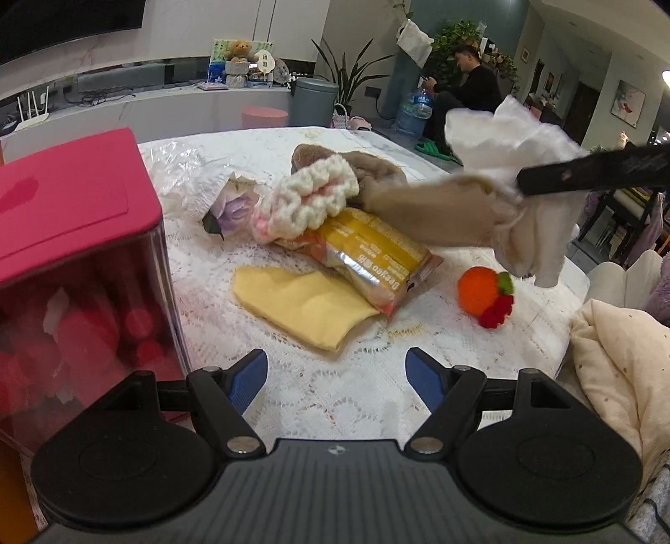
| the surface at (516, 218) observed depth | 19.2 centimeters |
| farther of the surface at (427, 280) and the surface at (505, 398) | The surface at (427, 280) |
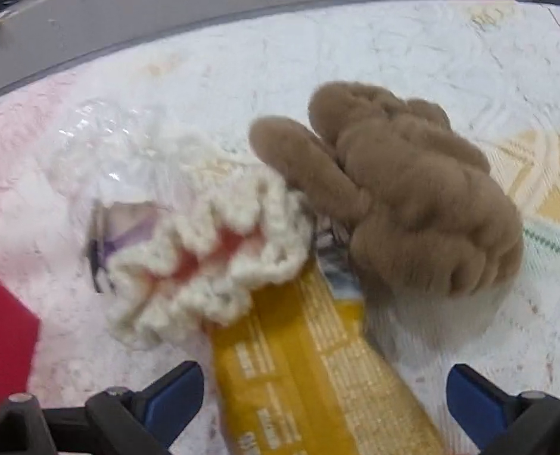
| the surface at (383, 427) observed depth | 12.8 centimeters |
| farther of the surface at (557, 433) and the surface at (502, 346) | The surface at (502, 346) |
